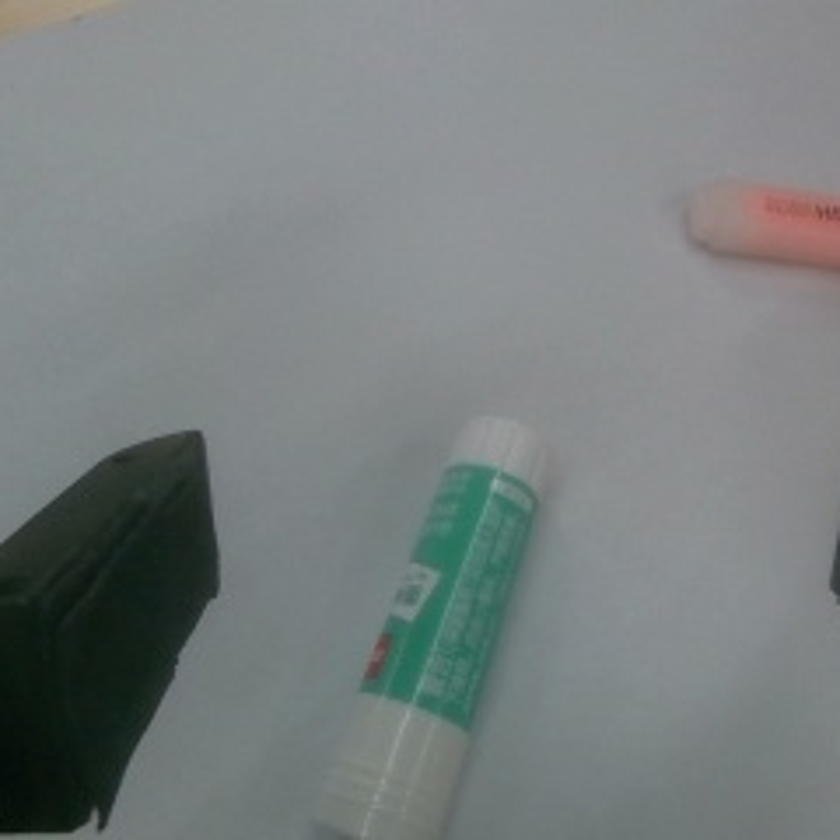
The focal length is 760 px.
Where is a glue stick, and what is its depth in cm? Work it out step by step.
Location: (400, 761)
Endpoints: (390, 617), (490, 648)
Span in pixels = sqrt((490 - 390)^2 + (648 - 617)^2) = 105 px
Actual span: about 2.3 cm
Distance from the camera = focal length * actual span / span in pixels = 760 * 2.3 / 105 = 16.6 cm
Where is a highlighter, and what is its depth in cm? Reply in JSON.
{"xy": [754, 218], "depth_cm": 24.5}
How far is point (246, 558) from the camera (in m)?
0.19
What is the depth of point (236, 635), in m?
0.18
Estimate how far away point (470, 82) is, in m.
0.28
